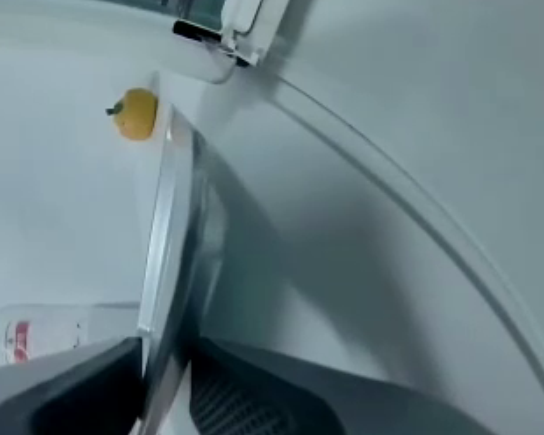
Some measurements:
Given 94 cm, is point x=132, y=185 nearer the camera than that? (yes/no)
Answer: Yes
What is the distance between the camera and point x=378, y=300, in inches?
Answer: Depth: 3.7 in.
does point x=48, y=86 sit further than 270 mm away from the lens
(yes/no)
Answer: Yes
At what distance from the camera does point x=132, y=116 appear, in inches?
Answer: It's roughly 15.2 in from the lens.
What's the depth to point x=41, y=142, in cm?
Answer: Estimated at 40.9 cm.
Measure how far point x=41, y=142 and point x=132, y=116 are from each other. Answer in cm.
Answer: Approximately 25.9 cm.
